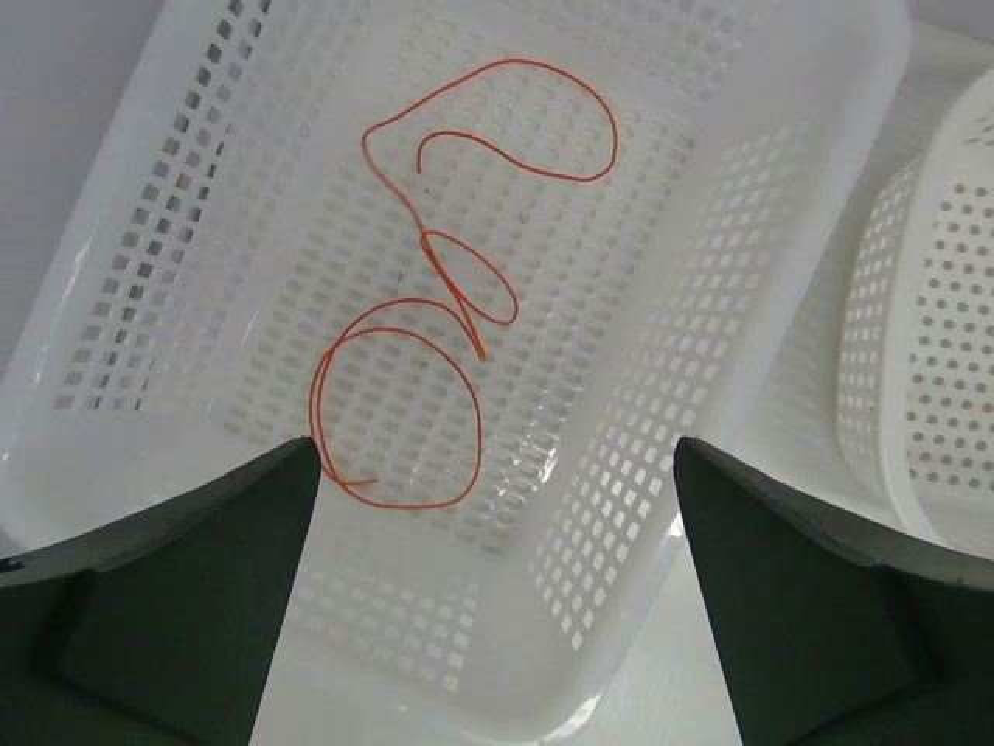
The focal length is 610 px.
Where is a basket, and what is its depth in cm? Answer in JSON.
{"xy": [233, 232], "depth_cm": 32.3}
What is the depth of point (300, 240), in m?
0.343
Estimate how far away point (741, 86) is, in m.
0.298
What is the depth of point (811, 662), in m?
0.084
